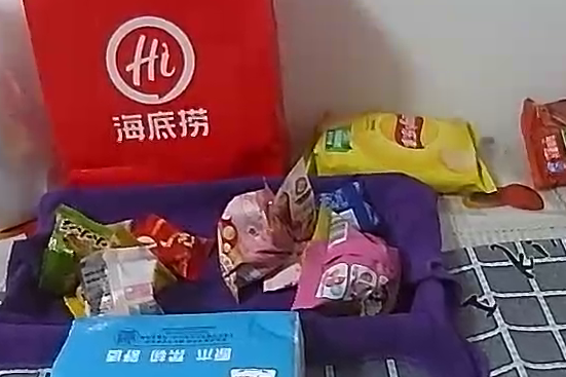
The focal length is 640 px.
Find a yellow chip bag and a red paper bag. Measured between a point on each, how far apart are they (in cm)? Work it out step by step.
Yellow chip bag: pixel (379, 141), depth: about 63.0 cm
Red paper bag: pixel (151, 25), depth: about 51.7 cm
Gap across the image: about 22.3 cm
Depth gap = 63.0 - 51.7 = 11.3 cm
Straight-line distance = sqrt(gap across the image^2 + depth gap^2) = sqrt(22.3^2 + 11.3^2) = 25.0 cm
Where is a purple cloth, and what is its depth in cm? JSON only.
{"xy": [14, 335], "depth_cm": 40.8}
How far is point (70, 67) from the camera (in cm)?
53.0
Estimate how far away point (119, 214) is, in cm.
57.6
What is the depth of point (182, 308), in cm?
47.9
